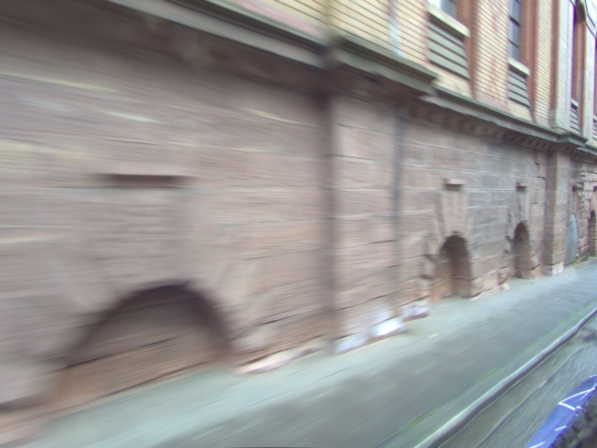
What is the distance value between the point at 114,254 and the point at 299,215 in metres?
1.76

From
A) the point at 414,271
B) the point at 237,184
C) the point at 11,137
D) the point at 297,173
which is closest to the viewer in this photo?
the point at 11,137

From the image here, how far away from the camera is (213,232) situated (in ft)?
9.32

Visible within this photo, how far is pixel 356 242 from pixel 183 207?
1.90 metres

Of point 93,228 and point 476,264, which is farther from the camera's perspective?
point 476,264

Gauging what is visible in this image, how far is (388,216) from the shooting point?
428cm

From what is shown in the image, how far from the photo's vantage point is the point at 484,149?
6645 mm

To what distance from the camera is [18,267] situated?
1.98 m

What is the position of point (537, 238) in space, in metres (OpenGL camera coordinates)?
(5.39, -0.31, -8.79)

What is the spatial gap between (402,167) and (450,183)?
1.33 meters

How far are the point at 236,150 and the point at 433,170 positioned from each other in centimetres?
336

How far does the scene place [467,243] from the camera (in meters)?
6.37

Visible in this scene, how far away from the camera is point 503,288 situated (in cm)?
744

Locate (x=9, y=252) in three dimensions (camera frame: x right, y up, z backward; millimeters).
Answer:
(-1607, -155, -1958)

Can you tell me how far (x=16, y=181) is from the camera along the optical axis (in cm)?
199

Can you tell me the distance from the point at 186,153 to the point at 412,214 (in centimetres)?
331

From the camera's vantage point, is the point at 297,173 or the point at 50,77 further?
the point at 297,173

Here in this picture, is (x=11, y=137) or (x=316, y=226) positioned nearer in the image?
(x=11, y=137)

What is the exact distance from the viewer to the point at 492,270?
279 inches

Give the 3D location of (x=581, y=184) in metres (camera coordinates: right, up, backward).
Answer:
(8.11, 1.09, -11.24)

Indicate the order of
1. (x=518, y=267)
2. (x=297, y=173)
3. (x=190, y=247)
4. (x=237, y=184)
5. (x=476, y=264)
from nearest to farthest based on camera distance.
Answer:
1. (x=190, y=247)
2. (x=237, y=184)
3. (x=297, y=173)
4. (x=476, y=264)
5. (x=518, y=267)

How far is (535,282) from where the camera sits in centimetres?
822

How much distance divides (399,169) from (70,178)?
3418 millimetres
